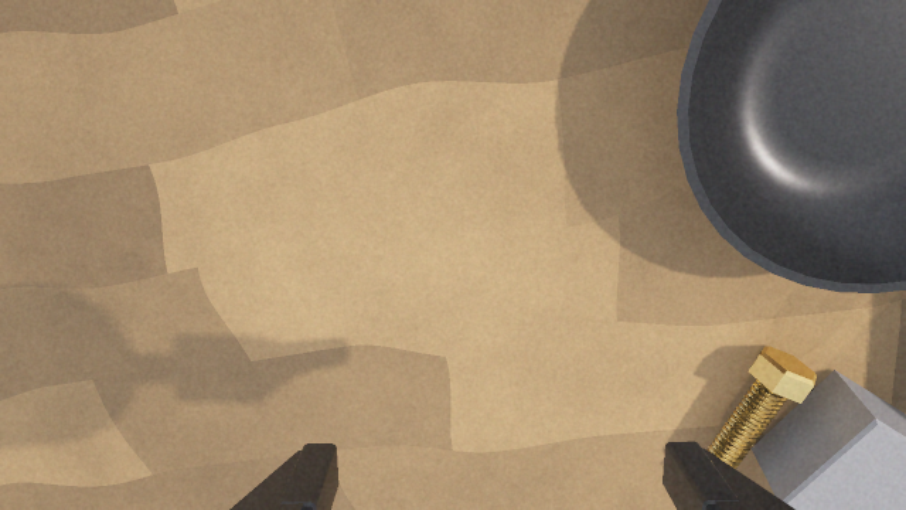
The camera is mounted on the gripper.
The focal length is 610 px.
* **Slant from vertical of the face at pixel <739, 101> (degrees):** 64
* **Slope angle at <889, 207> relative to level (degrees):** 38
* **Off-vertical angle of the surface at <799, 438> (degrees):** 0
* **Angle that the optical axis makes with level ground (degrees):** 67
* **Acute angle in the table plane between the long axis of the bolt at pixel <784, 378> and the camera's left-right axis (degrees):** 69
